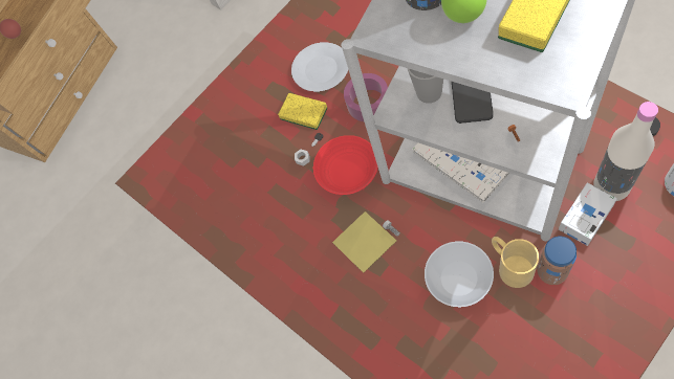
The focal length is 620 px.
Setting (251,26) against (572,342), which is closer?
(572,342)

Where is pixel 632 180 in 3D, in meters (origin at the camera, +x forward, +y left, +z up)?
(1.199, -0.582, 0.018)

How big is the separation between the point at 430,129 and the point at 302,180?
1.318ft

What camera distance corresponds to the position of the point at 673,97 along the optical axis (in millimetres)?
2120

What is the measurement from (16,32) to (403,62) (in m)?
1.801

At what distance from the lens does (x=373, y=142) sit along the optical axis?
4.054 feet

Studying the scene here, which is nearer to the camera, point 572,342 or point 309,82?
point 572,342

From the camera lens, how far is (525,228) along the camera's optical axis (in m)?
1.291

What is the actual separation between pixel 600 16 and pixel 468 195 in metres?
0.515

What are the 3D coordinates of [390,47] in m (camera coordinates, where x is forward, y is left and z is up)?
(0.958, -0.082, 0.217)

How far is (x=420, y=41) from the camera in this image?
37.48 inches

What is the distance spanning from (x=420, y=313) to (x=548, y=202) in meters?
0.358

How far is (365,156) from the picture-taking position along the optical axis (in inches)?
56.49

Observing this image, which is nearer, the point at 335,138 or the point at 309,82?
the point at 335,138

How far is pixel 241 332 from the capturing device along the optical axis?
2.074 meters

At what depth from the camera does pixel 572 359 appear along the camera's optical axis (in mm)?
1168

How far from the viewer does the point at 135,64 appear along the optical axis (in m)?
2.660

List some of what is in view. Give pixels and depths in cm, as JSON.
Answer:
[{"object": "plate", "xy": [320, 67], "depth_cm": 157.3}, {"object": "mug", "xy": [517, 261], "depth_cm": 126.7}, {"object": "bowl", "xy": [345, 164], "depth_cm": 144.2}, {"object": "box", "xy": [587, 214], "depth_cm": 124.1}]
